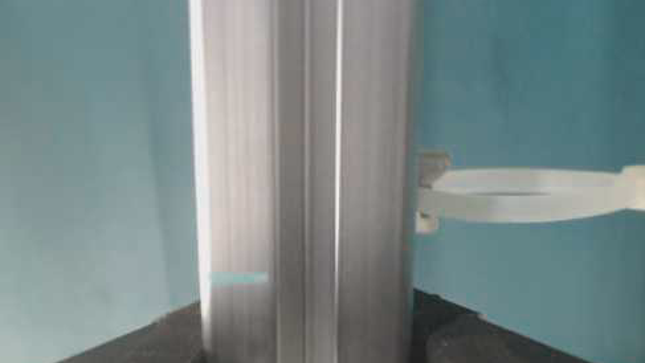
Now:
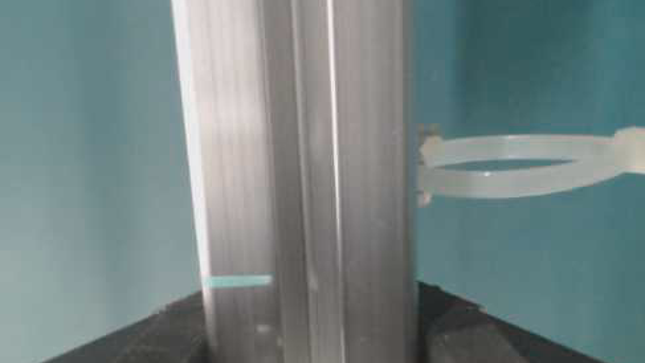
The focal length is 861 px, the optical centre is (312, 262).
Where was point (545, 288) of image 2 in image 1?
[601, 264]
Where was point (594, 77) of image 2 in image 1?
[631, 104]
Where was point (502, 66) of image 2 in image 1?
[562, 99]
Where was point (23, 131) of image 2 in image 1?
hidden
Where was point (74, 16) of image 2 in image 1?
hidden
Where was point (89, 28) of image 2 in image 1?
hidden
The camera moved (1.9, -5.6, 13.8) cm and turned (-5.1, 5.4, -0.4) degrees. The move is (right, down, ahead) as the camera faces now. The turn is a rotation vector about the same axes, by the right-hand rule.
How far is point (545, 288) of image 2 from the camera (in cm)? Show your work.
Match in image 1: (601, 264)
Lens distortion: small
Corrected for the turn = (601, 264) rotated by (5.1, -5.4, 0.4) degrees = (514, 190)
Shift in y = 190 - 288 = -98 px
Pixels from centre = 190 - 262 = -72 px
Depth = (focal length * move down - pixels from centre * move ahead) / shift = (861 * (-5.6) - (-72) * 13.8) / (-98) = (-4821.6 - (-993.6)) / (-98) = -3828 / (-98) = 39.1 cm
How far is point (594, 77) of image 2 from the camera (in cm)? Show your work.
Match in image 1: (631, 104)
Lens distortion: small
Corrected for the turn = (631, 104) rotated by (5.1, -5.4, 0.4) degrees = (548, 31)
Shift in x = 548 - 594 = -46 px
Pixels from centre = 548 - 312 = 236 px
Depth = (focal length * move right - pixels from centre * move ahead) / shift = (861 * 1.9 - 236 * 13.8) / (-46) = (1635.9 - 3256.8) / (-46) = -1620.9 / (-46) = 35.2 cm
